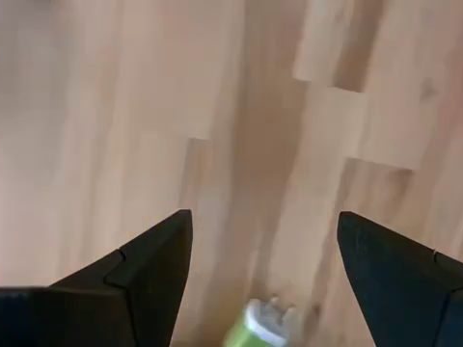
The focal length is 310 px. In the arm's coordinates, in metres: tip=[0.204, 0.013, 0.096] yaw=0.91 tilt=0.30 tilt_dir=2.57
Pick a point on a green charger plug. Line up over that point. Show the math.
Green charger plug: pixel (257, 327)
Where the gripper would land: (257, 198)
Offset right in the picture ≈ 0.000 m
Offset up in the picture ≈ -0.078 m
Picture right, in the arm's axes = (cos(yaw), sin(yaw)) = (cos(0.91), sin(0.91)) = (0.614, 0.790)
Picture up, in the arm's axes = (-sin(yaw), cos(yaw)) = (-0.790, 0.614)
Move = offset right × picture right + offset up × picture up = 0.000 × (0.614, 0.790) + (-0.078) × (-0.790, 0.614) = (0.062, -0.048) m
Target = tip + move = (0.204, 0.013) + (0.062, -0.048) = (0.266, -0.035) m
Distance to move = √(0.062² + (-0.048)²) = 0.078 m
Lined up already (within 0.02 m)? 0.078 ≥ 0.02, so no
